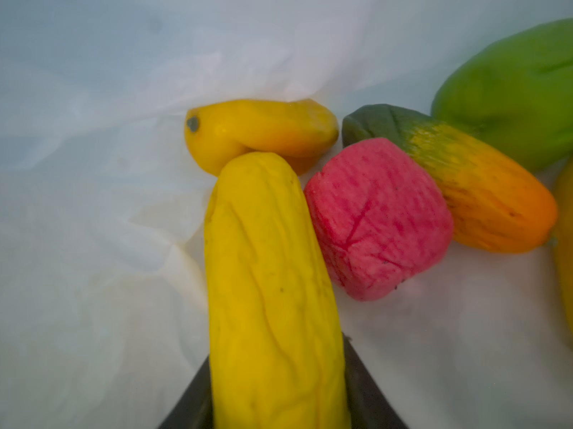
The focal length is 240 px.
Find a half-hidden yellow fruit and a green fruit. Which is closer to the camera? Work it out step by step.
Half-hidden yellow fruit: pixel (249, 254), depth ≈ 7.1 cm
Green fruit: pixel (524, 97), depth ≈ 10.6 cm
Depths: 7.1 < 10.6
Closer: half-hidden yellow fruit
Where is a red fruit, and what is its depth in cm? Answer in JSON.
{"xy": [380, 216], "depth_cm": 8.4}
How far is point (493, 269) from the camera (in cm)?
12.8
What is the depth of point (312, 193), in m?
0.094
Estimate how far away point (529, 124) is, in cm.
10.7
